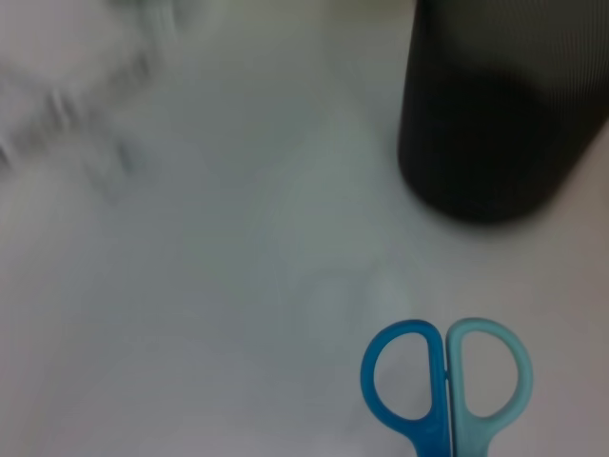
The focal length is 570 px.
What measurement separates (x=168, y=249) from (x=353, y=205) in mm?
91

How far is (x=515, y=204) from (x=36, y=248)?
224 millimetres

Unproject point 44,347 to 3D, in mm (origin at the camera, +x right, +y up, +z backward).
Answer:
(-123, -54, -268)

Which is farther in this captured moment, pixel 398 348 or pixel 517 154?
pixel 398 348

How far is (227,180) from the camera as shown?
28.4cm

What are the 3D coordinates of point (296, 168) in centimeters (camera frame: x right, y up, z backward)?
(-0.7, 3.0, -28.3)

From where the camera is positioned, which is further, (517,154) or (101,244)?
(101,244)

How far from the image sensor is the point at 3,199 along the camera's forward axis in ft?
0.95

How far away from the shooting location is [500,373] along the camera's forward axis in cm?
24.9

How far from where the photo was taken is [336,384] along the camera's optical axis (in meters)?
0.25

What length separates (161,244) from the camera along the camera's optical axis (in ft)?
0.91

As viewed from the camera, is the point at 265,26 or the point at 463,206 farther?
the point at 265,26

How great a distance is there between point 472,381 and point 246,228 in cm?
12.3

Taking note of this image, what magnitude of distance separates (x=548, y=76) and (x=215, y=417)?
18.8cm

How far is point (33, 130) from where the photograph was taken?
0.968ft

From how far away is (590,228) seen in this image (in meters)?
0.26

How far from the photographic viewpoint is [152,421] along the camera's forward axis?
254mm
